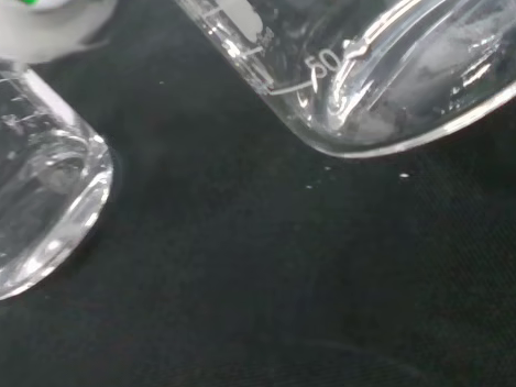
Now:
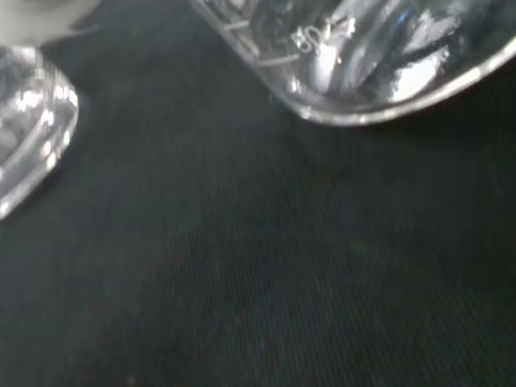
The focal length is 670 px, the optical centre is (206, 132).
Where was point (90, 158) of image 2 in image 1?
[130, 223]
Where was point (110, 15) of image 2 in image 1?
[130, 62]
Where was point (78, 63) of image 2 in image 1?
[103, 112]
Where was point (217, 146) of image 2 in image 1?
[260, 227]
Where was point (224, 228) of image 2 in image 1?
[278, 316]
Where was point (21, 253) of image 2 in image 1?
[70, 319]
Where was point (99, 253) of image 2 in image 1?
[153, 329]
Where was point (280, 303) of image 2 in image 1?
out of view
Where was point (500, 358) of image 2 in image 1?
on the gripper
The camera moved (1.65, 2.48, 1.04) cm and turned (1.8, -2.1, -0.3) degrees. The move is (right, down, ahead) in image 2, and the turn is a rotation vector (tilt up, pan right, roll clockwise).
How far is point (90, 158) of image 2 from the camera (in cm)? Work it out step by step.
In image 1: (130, 223)
Lens distortion: small
Without the rotation = (130, 223) rotated by (-1.8, 2.1, 0.3) degrees = (154, 244)
Shift in y = 244 - 158 = 86 px
Pixels from centre = 244 - 132 = 112 px
Depth = (focal length · move down - pixels from centre · move ahead) / shift = (670 · 2.48 - 112 · 1.04) / 86 = (1661.6 - 116.48) / 86 = 1545.12 / 86 = 18.0 cm
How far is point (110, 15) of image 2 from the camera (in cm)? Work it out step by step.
In image 1: (130, 62)
Lens distortion: small
Without the rotation = (130, 62) rotated by (-1.8, 2.1, 0.3) degrees = (155, 83)
Shift in y = 83 - 15 = 68 px
Pixels from centre = 83 - 132 = -49 px
Depth = (focal length · move down - pixels from centre · move ahead) / shift = (670 · 2.48 - (-49) · 1.04) / 68 = (1661.6 - (-50.96)) / 68 = 1712.56 / 68 = 25.2 cm
